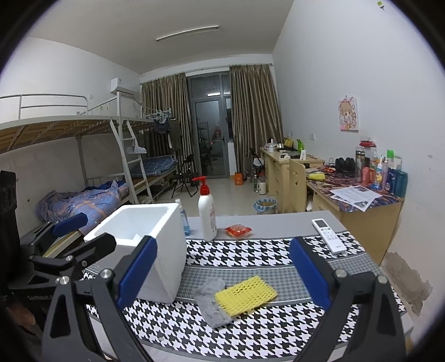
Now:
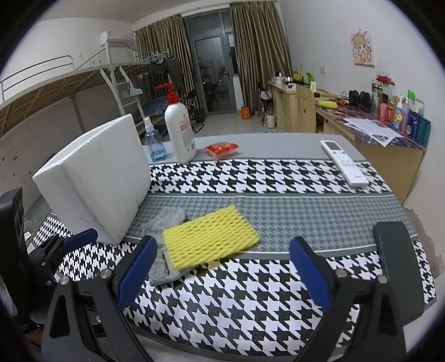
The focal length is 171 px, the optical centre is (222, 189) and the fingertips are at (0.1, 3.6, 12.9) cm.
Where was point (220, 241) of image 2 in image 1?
[254, 297]
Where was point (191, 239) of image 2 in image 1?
[236, 297]
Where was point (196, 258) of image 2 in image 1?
[243, 308]
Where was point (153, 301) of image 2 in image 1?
[214, 338]
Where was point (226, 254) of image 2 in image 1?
[258, 304]
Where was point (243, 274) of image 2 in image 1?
[270, 314]
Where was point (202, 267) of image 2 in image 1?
[244, 313]
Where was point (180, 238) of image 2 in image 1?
[228, 297]
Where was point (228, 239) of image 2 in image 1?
[259, 296]
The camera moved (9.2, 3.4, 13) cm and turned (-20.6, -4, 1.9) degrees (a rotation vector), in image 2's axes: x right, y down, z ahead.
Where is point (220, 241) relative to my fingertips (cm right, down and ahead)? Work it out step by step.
Same point in image 1: (254, 297)
Lens distortion: too large to triangulate
Depth ~ 20.0 cm
Right of the camera ~ -0.3 cm
Down from the camera ~ 6.3 cm
Offset = (right, down, depth) - fingertips = (-0.3, 6.3, 20.0) - (0.1, 3.6, 12.9) = (-0.4, 2.7, 7.1) cm
If I closed now, would that point be between the fingertips? no
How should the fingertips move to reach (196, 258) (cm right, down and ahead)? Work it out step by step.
Same point in image 1: (243, 308)
Lens distortion: too large to triangulate
Depth ~ 17.9 cm
Right of the camera ~ -3.0 cm
Down from the camera ~ 7.7 cm
Offset = (right, down, depth) - fingertips = (-3.0, 7.7, 17.9) - (0.1, 3.6, 12.9) = (-3.1, 4.1, 5.0) cm
If I closed now, would that point be between the fingertips? no
